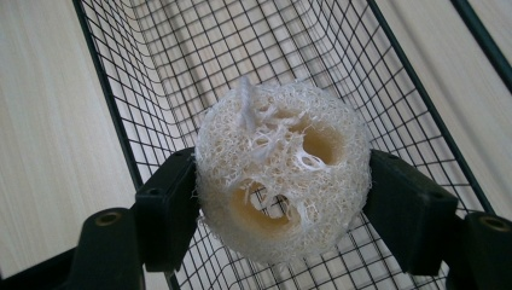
the pale loofah sponge or the basket farther away = basket
width of the pale loofah sponge in scene (cm) = 5
